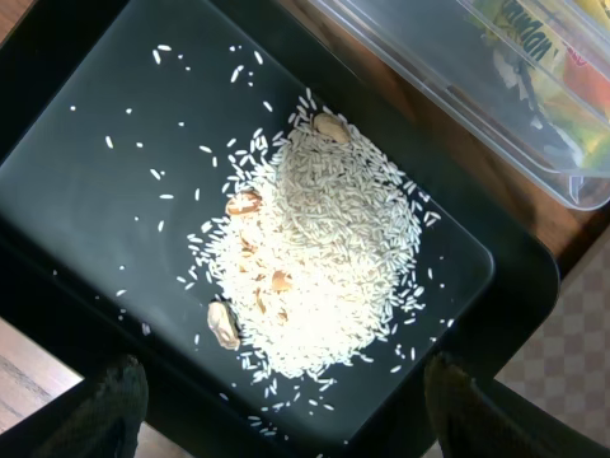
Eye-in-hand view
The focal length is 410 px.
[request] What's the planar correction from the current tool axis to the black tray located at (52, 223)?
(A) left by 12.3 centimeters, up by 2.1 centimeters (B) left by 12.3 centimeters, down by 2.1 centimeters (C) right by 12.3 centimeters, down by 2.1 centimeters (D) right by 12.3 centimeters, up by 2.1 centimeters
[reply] (B)
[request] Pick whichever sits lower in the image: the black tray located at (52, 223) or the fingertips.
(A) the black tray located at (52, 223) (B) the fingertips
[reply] (B)
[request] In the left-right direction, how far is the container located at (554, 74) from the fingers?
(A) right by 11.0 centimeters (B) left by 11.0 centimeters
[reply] (A)
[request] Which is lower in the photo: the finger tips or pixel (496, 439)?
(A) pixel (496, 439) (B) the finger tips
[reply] (A)
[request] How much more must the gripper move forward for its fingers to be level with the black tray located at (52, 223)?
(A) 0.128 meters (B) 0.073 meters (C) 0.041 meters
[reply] (A)
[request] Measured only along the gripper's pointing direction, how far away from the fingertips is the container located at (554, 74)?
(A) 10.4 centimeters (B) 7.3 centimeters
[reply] (A)
